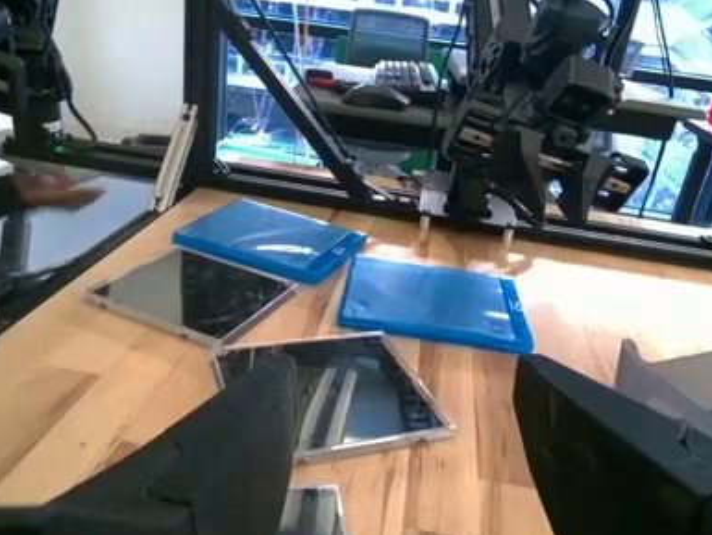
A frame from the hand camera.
<question>How much greater is the camera distance to pixel (8, 487) than to pixel (237, 439)? Tell me briefly.</question>
<answer>Subtracting the depth of pixel (237, 439) from that of pixel (8, 487) gives 24.3 cm.</answer>
<question>Pixel (237, 439) to pixel (200, 352), how far? Tell me briefly.</question>
<answer>From pixel (237, 439) to pixel (200, 352) it is 40.0 cm.</answer>
<question>the camera and pixel (200, 352) less than 20 cm apart? Reply YES or NO.</question>
<answer>NO.</answer>
<question>How far is pixel (119, 428) from where the picture was taken? Tell me briefly.</question>
<answer>The distance from the camera to pixel (119, 428) is 36.9 cm.</answer>
